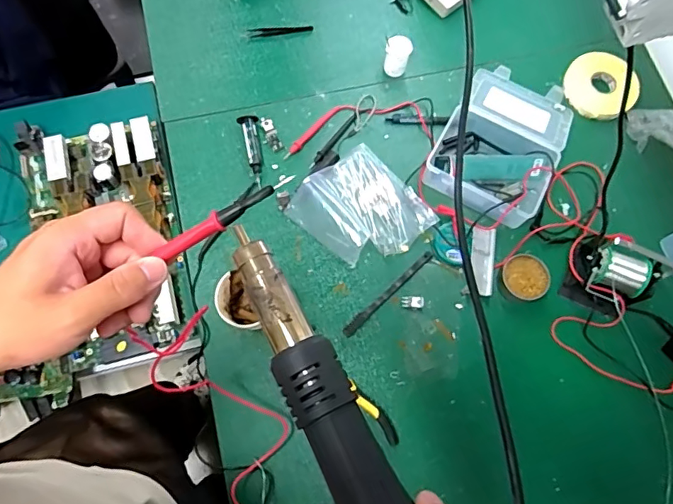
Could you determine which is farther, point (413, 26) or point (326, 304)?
point (413, 26)

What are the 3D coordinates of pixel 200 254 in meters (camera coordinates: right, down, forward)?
(-0.191, 0.003, 0.711)

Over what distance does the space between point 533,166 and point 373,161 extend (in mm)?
232

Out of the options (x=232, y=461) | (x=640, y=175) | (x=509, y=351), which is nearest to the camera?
(x=232, y=461)

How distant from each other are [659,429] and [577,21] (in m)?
0.68

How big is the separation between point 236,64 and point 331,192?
278mm

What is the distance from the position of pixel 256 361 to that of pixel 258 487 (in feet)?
0.50

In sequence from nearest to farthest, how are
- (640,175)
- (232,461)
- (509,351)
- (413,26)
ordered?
(232,461) → (509,351) → (640,175) → (413,26)

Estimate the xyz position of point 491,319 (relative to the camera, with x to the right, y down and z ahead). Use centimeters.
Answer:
(21.5, 9.4, 70.2)

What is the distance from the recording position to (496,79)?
80.7cm

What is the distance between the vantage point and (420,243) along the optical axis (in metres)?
0.72

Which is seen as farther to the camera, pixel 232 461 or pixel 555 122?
pixel 555 122

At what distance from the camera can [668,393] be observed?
66.0 centimetres

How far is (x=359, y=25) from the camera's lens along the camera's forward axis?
84.1cm

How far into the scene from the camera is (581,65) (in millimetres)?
805

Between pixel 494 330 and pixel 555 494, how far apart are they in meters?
0.21

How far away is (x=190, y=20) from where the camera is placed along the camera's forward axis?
0.84 m

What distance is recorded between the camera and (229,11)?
2.778ft

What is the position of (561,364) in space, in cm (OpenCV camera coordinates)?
(30.4, 15.3, 68.4)

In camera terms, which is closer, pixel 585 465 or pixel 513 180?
pixel 585 465

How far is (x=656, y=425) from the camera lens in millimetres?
654

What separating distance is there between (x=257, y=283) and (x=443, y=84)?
623mm

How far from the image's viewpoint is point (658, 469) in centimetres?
63.8
